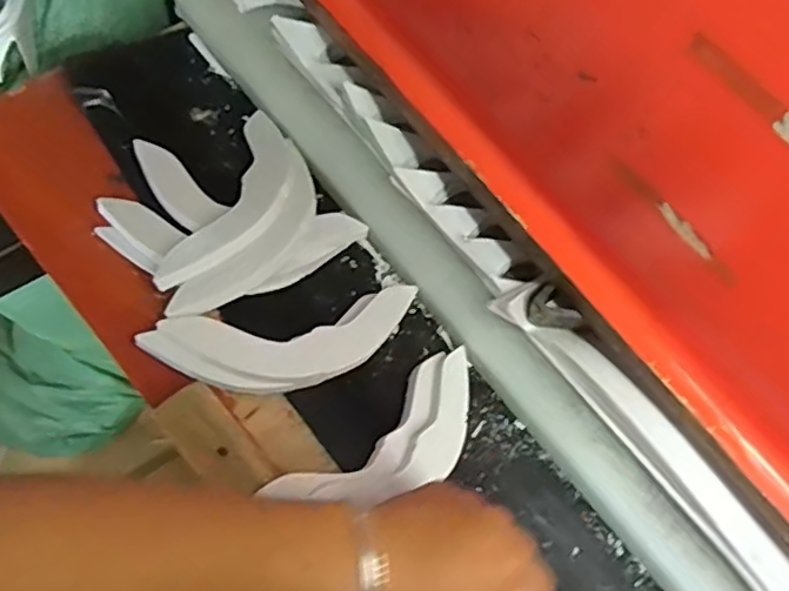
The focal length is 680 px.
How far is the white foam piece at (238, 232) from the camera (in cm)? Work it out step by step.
Edge pixels: (281, 132), (167, 317)
Real size ≈ 16.9 cm
Size in the image = √((281 − 167)² + (317 − 132)²) = 217 px
Depth = focal length × real size / size in the image = 680 × 16.9 / 217 = 53.0 cm
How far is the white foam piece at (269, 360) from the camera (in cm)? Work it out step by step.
Edge pixels: (136, 342), (413, 301)
Real size ≈ 20.9 cm
Size in the image = √((413 − 136)² + (342 − 301)²) = 280 px
Depth = focal length × real size / size in the image = 680 × 20.9 / 280 = 50.8 cm
